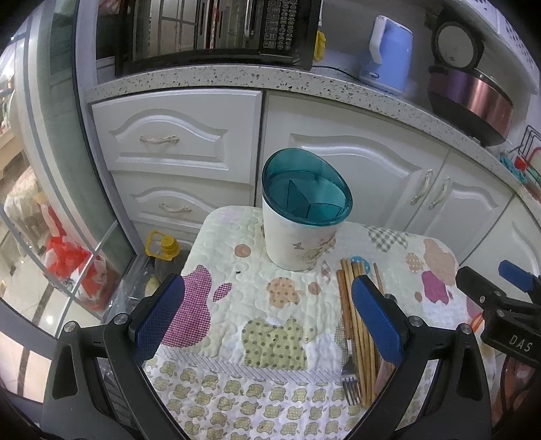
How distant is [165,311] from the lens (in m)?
0.086

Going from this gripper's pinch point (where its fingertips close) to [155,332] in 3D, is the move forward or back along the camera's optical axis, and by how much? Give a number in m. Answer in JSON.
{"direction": "back", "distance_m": 0.057}

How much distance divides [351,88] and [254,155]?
23.5cm

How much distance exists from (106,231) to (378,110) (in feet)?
2.789

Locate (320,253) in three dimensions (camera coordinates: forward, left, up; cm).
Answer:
(28.4, -7.5, -4.5)

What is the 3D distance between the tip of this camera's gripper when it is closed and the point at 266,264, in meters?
0.187

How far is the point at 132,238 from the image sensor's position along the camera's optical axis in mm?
694

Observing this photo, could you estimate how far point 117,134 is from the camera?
0.391 meters

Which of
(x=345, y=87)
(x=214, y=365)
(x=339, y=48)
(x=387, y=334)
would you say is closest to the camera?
(x=387, y=334)

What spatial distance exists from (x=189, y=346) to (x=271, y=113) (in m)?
0.404

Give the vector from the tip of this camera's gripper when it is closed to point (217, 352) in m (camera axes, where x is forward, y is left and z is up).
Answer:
(0.078, 0.060, -0.123)

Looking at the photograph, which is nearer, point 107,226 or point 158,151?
point 158,151

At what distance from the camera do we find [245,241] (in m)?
0.341

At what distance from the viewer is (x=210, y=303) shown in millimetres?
257

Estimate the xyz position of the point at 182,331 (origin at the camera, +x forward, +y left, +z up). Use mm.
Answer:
(220, 107, -139)

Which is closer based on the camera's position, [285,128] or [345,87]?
[345,87]

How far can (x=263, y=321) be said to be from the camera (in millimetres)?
246

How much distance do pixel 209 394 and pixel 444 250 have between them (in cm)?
54.9

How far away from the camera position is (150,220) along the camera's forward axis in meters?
0.612

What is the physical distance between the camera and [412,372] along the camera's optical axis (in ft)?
0.134

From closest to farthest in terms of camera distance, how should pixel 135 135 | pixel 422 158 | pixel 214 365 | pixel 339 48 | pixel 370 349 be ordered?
1. pixel 214 365
2. pixel 370 349
3. pixel 422 158
4. pixel 135 135
5. pixel 339 48

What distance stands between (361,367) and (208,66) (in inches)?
20.69

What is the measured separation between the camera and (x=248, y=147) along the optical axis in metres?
0.399

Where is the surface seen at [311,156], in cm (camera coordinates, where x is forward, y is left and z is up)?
(29.0, -6.4, 9.4)

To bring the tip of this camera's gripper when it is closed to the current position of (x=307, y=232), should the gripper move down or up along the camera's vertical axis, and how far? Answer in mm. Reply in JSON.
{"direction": "up", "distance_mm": 22}

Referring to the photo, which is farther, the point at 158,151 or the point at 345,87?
the point at 158,151

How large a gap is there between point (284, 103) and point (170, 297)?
0.366 meters
